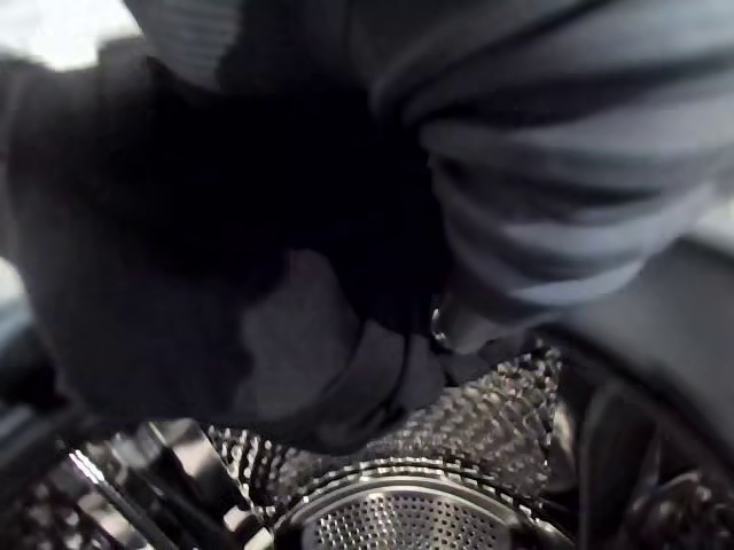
<question>What is the distance between the camera and pixel [249, 69], in millimeters? Just the number.</question>
<answer>75</answer>
<question>camera to pixel [312, 463] longer than camera to pixel [31, 77]?</question>
<answer>Yes</answer>
<question>Taking 43 millimetres as the threshold, is pixel [454, 172] beyond it from the camera?</question>
<answer>Yes</answer>
<question>Say the depth of pixel [489, 160]. (in millimeters) Just the number.</question>
<answer>61</answer>
<question>So how far away from us is pixel [611, 312] in this picture, in millimeters? Just the number.</question>
<answer>97</answer>
<question>Find the distance between pixel [526, 377] and the camera. (in millimeters) Just the number.</question>
<answer>480</answer>
